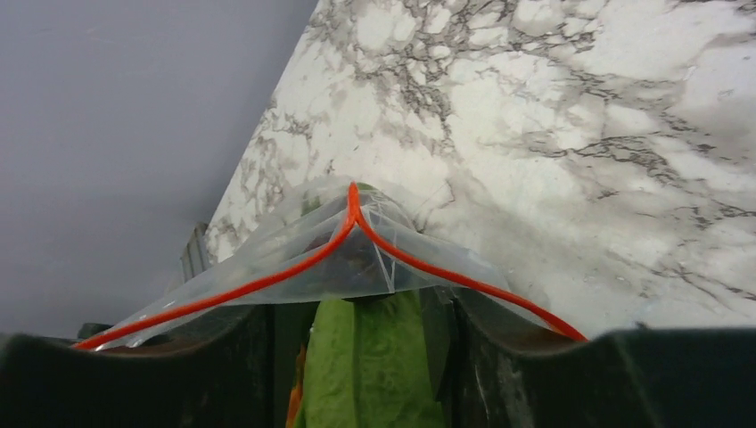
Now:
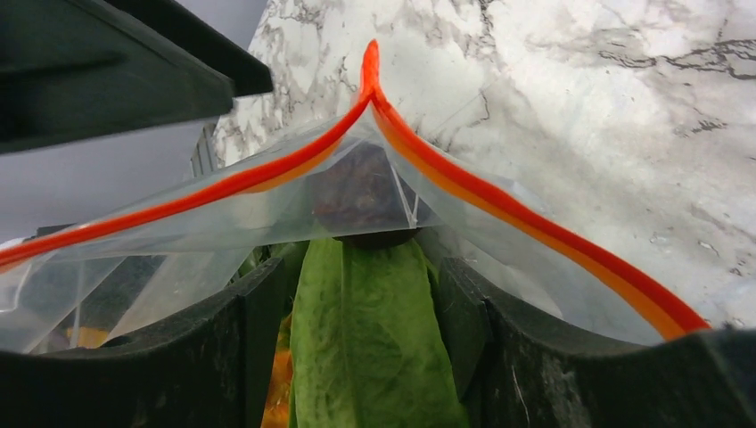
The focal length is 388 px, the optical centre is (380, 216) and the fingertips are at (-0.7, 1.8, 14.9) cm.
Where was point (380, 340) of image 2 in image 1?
[382, 387]
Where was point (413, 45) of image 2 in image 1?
[389, 148]
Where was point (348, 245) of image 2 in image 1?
[356, 302]
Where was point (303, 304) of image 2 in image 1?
[316, 349]
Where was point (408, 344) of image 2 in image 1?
[405, 387]
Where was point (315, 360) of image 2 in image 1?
[325, 402]
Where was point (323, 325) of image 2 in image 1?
[333, 371]
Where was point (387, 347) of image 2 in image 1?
[389, 394]
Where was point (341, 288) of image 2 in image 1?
[351, 339]
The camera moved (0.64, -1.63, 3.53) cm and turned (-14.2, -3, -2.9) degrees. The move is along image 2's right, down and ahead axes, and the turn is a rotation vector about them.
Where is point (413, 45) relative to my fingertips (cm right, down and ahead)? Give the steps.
Match in image 1: (389, 148)
Lens distortion: small
Corrected for the turn = (389, 148) rotated by (14.2, 3, 2.9) degrees = (417, 43)
Disparity in x = 417 - 413 = 4 px, too small to triangulate
Depth by eye ≈ 23.5 cm
Right of the camera = (x - centre x) · depth / focal length = (413 - 380) · 23.5 / 388 = 2.0 cm
Down from the camera = (y - centre y) · depth / focal length = (45 - 216) · 23.5 / 388 = -10.4 cm
From the fingertips = (right, down, depth) - fingertips = (2.0, -10.4, 23.5) - (-0.7, 1.8, 14.9) = (2.7, -12.2, 8.6) cm
Between the fingers? no
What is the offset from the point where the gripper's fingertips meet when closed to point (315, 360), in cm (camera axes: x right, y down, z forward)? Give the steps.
Match in image 1: (325, 402)
Lens distortion: small
Corrected for the turn = (325, 402) rotated by (14.2, 3, 2.9) degrees = (343, 291)
Disparity in y = 291 - 360 = -69 px
Pixels from centre = 291 - 216 = 75 px
Depth = (focal length · move down - pixels from centre · move ahead) / disparity = (388 · (-1.63) - 75 · 3.53) / (-69) = (-632.44 - 264.75) / (-69) = -897.19 / (-69) = 13.0 cm
Right of the camera = (x - centre x) · depth / focal length = (315 - 380) · 13.0 / 388 = -2.2 cm
Down from the camera = (y - centre y) · depth / focal length = (360 - 216) · 13.0 / 388 = 4.8 cm
From the fingertips = (right, down, depth) - fingertips = (-2.2, 4.8, 13.0) - (-0.7, 1.8, 14.9) = (-1.5, 3.0, -1.9) cm
Between the fingers? maybe
